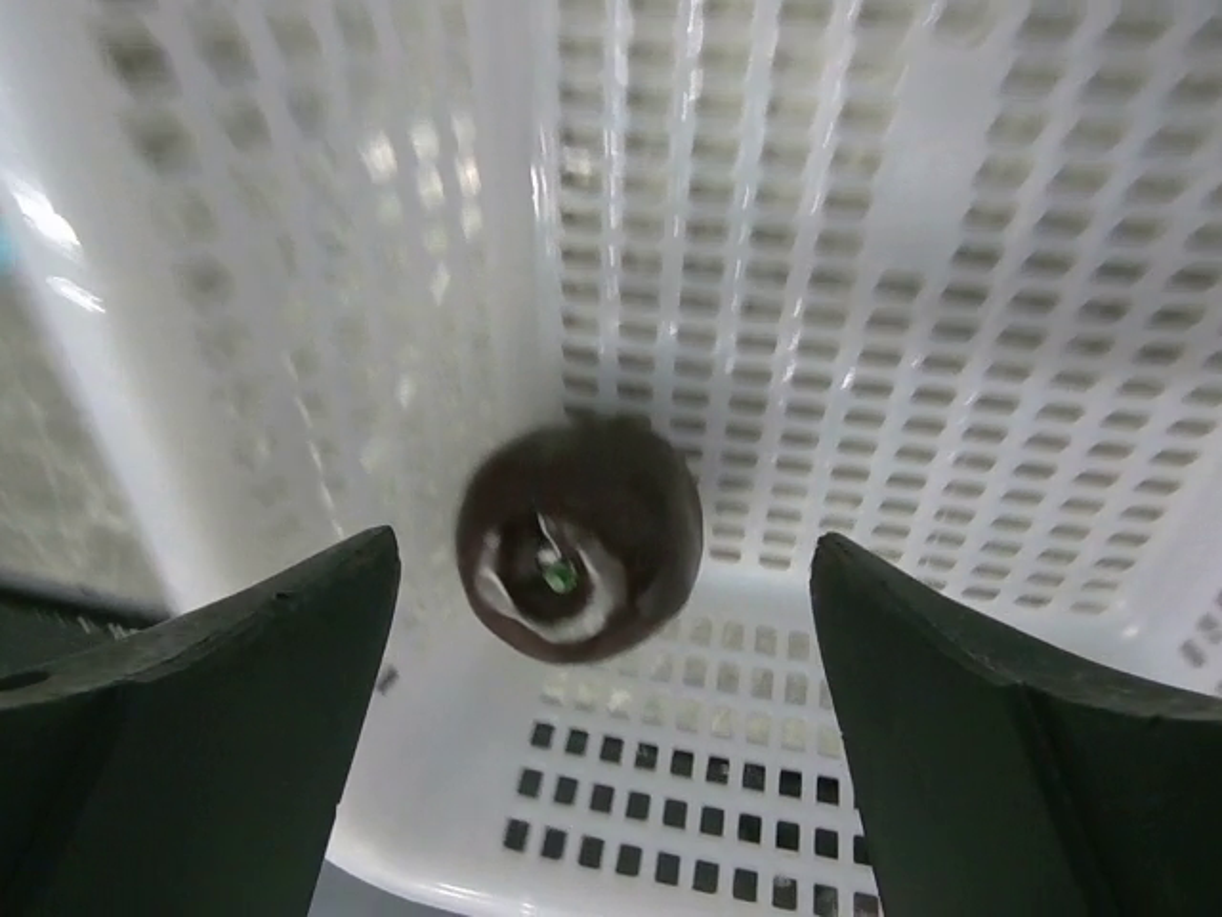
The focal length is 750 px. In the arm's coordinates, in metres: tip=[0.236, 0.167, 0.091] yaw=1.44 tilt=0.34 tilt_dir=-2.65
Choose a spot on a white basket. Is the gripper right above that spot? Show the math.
White basket: at (888, 249)
Spot straight below the gripper: (662, 372)
Offset right in the image ≈ 0.053 m
Offset up in the image ≈ 0.039 m
Image right, in the arm's axes = (cos(yaw), sin(yaw)) = (cos(1.44), sin(1.44)) = (0.130, 0.991)
Image up, in the arm's axes = (-sin(yaw), cos(yaw)) = (-0.991, 0.130)
Move = offset right · image right + offset up · image up = 0.053 · (0.130, 0.991) + 0.039 · (-0.991, 0.130) = (-0.032, 0.058) m
New position = tip + move = (0.236, 0.167) + (-0.032, 0.058) = (0.204, 0.225) m
Length of the move = √((-0.032)² + 0.058²) = 0.066 m
Lined up (within 0.02 m)? 0.066 ≥ 0.02, so no
